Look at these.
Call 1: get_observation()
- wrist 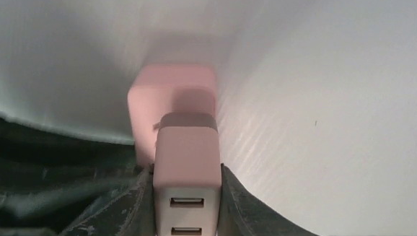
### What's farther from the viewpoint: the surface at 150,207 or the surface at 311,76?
surface at 311,76

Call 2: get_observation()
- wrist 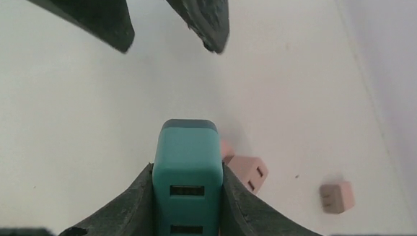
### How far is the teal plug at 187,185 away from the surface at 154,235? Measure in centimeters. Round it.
2

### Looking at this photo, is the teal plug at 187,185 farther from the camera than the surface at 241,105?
No

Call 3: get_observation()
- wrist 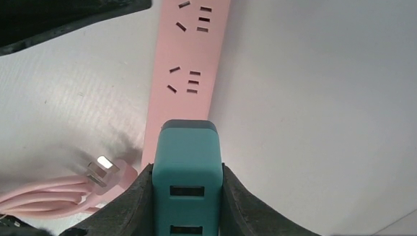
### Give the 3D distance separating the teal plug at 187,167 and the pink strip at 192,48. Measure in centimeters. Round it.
12

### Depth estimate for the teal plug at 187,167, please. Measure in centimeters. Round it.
11

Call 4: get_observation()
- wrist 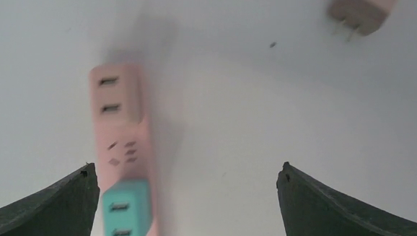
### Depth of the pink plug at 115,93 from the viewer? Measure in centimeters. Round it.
21

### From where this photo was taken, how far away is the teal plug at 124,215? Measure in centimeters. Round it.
20

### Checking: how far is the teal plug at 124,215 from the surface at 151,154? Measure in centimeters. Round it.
7

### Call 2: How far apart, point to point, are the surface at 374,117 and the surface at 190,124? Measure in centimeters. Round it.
56

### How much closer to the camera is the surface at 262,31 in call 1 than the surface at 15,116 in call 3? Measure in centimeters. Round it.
12

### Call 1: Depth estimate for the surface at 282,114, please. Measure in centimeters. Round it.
19

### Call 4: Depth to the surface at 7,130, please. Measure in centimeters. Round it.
28

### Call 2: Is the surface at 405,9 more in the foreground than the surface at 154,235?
No

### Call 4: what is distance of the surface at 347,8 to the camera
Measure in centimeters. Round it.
26

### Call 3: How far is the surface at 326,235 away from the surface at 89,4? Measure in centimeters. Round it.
27

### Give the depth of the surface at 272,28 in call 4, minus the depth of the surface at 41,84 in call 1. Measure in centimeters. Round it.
10

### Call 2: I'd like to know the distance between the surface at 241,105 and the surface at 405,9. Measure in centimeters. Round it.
36

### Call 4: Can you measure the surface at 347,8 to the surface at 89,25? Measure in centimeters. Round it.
22

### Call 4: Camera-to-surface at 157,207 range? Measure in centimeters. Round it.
27

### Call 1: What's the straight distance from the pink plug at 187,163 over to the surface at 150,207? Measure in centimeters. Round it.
2

